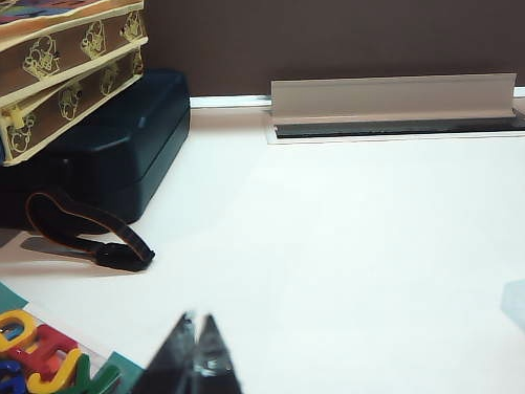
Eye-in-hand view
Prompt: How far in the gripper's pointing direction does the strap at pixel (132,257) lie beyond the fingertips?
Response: 24.1 cm more.

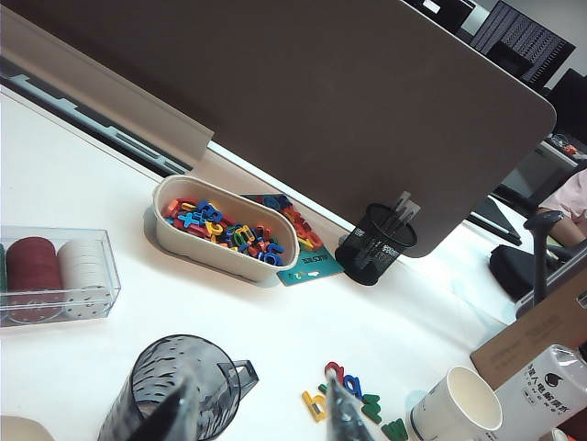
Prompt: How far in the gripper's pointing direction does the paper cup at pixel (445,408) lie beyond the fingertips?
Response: 21.0 cm more.

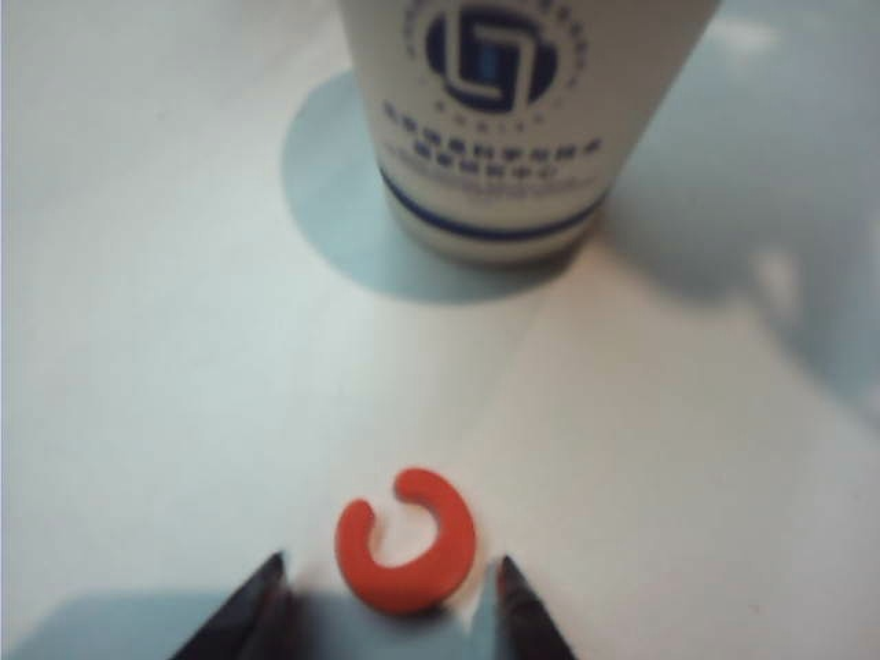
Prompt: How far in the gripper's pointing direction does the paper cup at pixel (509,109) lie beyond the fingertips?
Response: 2.9 cm more.

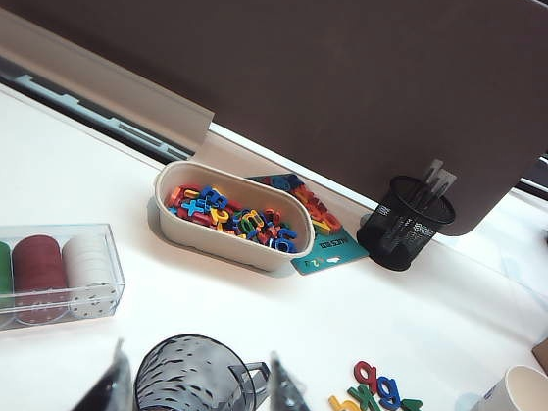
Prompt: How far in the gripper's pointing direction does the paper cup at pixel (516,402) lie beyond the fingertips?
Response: 19.2 cm more.

